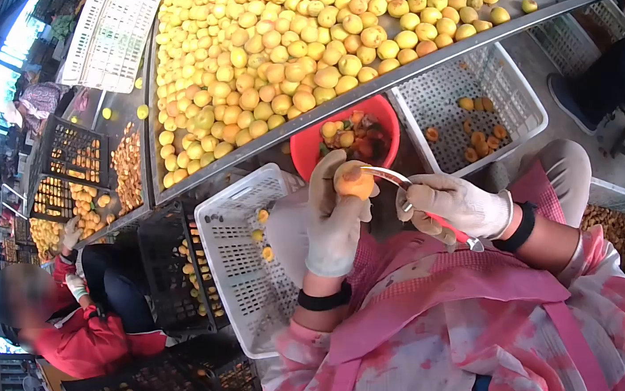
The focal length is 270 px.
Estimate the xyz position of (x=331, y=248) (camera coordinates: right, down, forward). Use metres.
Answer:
(0.020, 0.057, 0.290)

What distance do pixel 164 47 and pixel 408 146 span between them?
37.51 inches

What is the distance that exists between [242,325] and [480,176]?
33.82 inches

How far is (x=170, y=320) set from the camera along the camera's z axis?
35.96 inches

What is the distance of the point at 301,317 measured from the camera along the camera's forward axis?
1.100 feet

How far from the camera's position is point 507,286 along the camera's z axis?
0.729 ft

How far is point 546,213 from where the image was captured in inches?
13.96

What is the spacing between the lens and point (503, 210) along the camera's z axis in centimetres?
24.6

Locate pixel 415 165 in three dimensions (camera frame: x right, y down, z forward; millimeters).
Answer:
(342, -93, 853)

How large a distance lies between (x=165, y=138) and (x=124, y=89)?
0.41 meters

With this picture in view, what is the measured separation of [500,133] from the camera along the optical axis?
0.71 m

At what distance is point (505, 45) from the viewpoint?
0.68 meters

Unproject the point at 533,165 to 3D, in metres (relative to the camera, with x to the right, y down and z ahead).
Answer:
(0.443, -0.040, 0.412)

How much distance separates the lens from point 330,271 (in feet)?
1.02

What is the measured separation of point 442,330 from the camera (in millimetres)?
230

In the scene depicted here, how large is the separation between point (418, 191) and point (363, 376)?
0.20 meters

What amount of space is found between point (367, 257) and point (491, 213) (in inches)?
11.30

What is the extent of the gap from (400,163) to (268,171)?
1.397 feet
